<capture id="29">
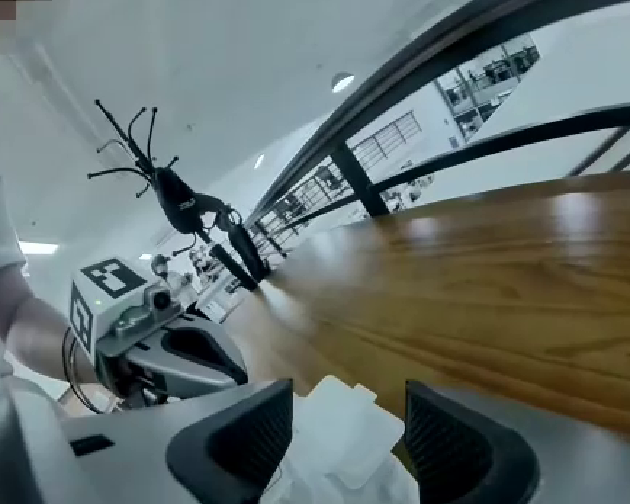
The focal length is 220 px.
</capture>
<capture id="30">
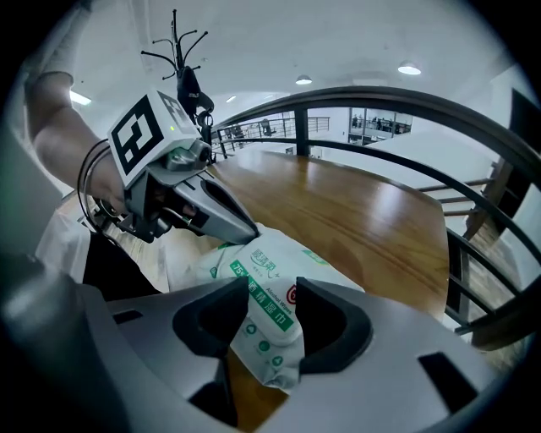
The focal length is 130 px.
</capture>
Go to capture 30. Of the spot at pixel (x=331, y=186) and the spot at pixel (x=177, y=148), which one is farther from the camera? the spot at pixel (x=331, y=186)
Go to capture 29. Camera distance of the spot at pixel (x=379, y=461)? around 0.4 ft
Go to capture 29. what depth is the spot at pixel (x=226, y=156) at around 14.9 ft
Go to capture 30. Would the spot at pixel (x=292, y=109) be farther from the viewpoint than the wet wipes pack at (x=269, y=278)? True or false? true
